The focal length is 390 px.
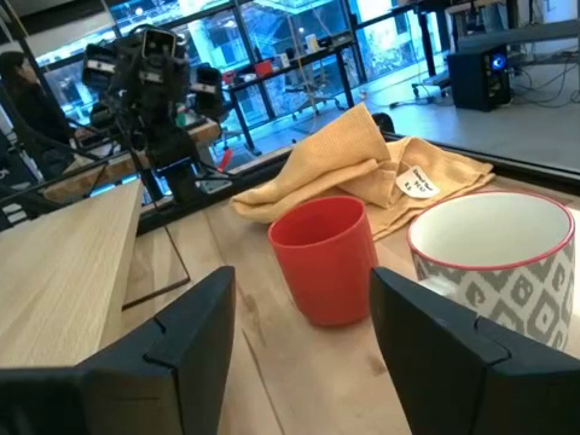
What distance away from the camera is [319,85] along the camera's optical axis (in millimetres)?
3645

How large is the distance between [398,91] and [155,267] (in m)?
3.708

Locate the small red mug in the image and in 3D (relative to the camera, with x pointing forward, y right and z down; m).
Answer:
(328, 259), at (0.303, 0.029, 0.032)

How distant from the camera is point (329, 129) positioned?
19.72 inches

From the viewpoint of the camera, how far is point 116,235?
0.288 metres

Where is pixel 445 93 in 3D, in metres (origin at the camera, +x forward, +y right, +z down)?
(3.616, 1.414, -1.132)

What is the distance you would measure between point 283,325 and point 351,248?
115 millimetres

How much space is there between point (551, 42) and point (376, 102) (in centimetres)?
141.9

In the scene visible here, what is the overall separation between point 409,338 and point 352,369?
0.758 feet

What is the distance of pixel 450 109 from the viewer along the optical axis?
3.394m

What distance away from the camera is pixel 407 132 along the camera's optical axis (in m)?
3.195

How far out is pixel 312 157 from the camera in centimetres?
50.3

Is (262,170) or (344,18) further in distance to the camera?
(344,18)

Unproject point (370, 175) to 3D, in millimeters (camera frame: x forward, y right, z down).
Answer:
(494, 100, -52)

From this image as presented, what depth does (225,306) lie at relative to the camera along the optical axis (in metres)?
0.083

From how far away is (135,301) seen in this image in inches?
19.83

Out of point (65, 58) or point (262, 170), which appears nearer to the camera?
point (262, 170)

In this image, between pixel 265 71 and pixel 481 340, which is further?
pixel 265 71
